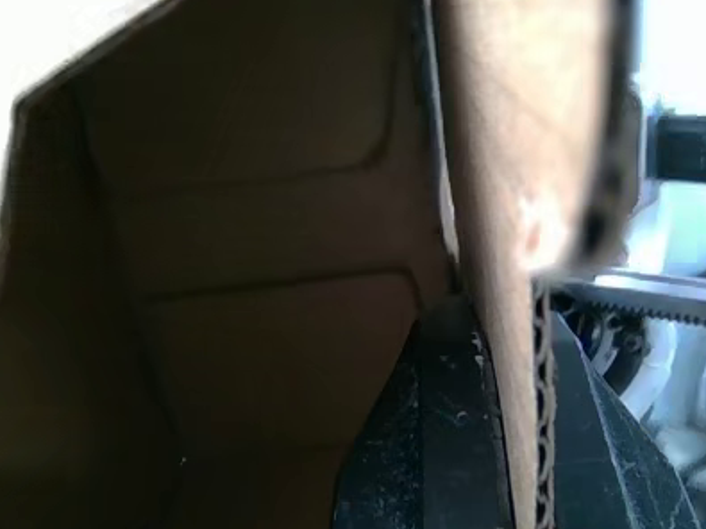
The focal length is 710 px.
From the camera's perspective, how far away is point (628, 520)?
2.34 inches

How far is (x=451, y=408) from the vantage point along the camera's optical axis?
0.227 feet

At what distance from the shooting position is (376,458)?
0.068m

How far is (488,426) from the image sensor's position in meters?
0.067

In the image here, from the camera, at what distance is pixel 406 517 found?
0.063 meters

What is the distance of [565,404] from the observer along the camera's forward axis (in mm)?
67

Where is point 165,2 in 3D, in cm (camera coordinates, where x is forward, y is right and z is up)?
(5.6, -1.5, 2.1)

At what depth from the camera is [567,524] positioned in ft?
0.196

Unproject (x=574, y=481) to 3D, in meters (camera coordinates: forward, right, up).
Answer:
(0.062, 0.020, -0.020)

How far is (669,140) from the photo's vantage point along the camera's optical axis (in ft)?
0.613

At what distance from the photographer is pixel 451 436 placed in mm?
67

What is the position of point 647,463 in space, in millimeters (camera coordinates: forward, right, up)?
(66, 28, -19)
